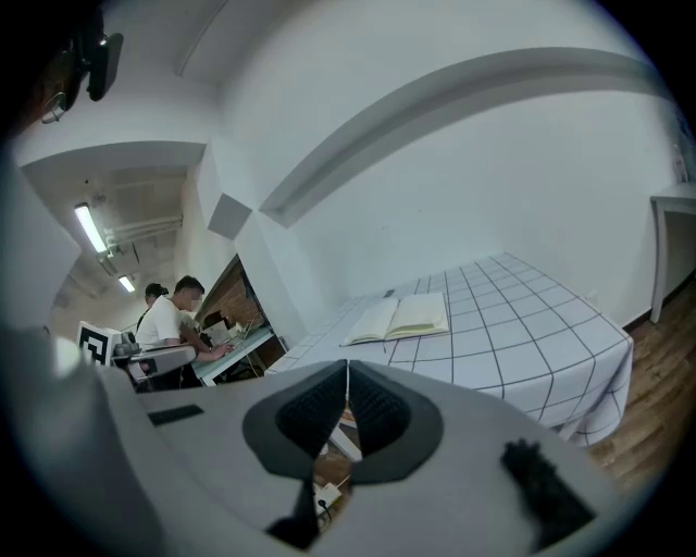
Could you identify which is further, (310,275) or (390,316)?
(310,275)

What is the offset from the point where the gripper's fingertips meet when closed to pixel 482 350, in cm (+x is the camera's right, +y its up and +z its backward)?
(22.5, -6.8, -10.6)

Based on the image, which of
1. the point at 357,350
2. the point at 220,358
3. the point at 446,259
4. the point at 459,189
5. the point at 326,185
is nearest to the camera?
the point at 357,350

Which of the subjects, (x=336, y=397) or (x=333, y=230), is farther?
(x=333, y=230)

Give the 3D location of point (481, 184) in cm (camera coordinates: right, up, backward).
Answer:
(50.6, 35.7, -47.9)

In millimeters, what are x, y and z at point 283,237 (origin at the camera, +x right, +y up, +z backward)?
(-397, 237, -929)

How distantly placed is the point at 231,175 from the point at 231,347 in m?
1.114

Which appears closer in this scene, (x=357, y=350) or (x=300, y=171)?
(x=357, y=350)

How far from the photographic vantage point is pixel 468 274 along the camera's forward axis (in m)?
0.510

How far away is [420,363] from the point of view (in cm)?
25.6

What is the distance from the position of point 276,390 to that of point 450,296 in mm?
495

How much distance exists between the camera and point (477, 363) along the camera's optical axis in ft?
0.637

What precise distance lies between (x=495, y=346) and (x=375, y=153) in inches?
30.83

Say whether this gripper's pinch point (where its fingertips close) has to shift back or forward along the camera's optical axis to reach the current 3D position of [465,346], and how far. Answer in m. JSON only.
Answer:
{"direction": "forward", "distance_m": 0.135}

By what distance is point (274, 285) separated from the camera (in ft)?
2.987

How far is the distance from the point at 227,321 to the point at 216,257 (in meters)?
0.841

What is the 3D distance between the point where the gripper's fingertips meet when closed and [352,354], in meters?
0.301

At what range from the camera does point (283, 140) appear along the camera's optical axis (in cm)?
61.5

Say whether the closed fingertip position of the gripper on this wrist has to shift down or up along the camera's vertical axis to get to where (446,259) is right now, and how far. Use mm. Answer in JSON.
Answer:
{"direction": "up", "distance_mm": 129}

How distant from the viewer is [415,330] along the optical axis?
13.21 inches

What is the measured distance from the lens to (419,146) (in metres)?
0.531

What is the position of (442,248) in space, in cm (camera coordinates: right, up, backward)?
(39.2, 12.2, -63.6)

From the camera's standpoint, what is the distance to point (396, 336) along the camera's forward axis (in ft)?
1.161

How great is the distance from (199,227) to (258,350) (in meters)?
1.583

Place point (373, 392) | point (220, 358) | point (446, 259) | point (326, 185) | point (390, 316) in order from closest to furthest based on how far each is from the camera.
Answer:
point (373, 392) → point (390, 316) → point (446, 259) → point (326, 185) → point (220, 358)

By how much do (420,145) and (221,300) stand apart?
2.674m

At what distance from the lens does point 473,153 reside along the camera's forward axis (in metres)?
0.449
